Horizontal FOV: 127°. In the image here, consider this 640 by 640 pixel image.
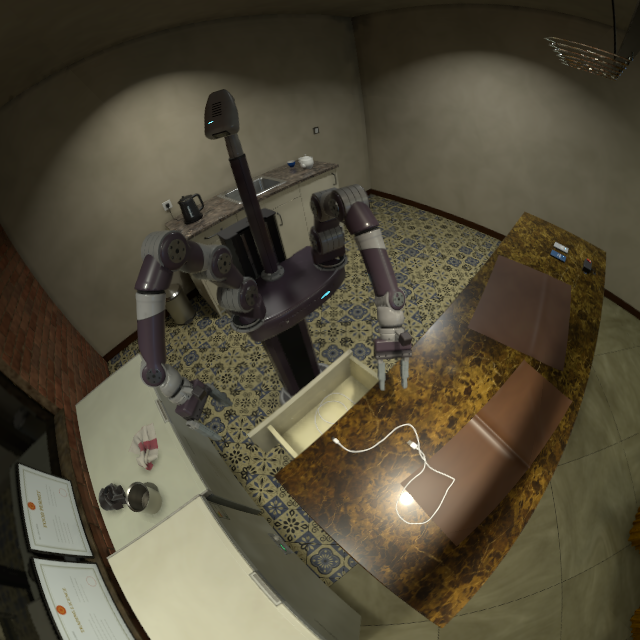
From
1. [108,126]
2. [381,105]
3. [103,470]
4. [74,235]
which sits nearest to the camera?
[103,470]

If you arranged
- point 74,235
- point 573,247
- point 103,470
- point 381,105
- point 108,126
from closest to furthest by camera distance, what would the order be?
point 103,470 → point 573,247 → point 108,126 → point 74,235 → point 381,105

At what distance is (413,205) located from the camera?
3.626 metres

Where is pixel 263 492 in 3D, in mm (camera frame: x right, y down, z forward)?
(-349, 1065, 1537)

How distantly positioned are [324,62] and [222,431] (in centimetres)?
387.9

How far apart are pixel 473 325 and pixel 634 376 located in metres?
2.300

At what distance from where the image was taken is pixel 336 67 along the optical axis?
2520mm

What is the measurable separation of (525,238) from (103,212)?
10.320 feet

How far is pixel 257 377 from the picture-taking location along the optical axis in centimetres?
214.3

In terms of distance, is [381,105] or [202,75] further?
[381,105]

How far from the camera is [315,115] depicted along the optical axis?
2.768 meters

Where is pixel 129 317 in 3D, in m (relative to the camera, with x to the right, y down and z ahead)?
(-1.953, -0.026, 2.510)

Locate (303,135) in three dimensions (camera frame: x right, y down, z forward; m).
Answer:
(-0.189, -2.111, 2.830)

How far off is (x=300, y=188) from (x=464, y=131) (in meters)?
1.942

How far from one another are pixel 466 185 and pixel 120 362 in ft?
14.128

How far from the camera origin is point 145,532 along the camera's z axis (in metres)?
0.739

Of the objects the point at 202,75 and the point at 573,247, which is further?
the point at 202,75

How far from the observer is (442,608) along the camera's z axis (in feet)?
1.352

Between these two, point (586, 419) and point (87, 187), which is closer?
point (586, 419)

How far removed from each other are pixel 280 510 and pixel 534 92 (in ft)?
12.894

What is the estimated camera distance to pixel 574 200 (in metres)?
1.883

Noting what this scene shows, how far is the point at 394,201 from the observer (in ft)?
12.533

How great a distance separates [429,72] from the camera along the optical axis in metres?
2.161
